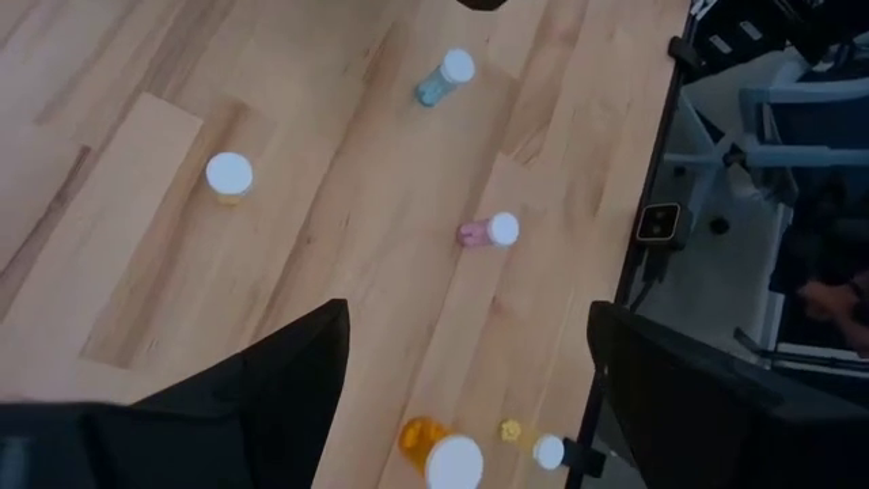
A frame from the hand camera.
Judging by the image, how wide do you think the white cap @ (228, 174) is, in millimetres?
25 millimetres
What's the camera depth reading for the white cap @ (228, 174), in millimetres?
263 millimetres
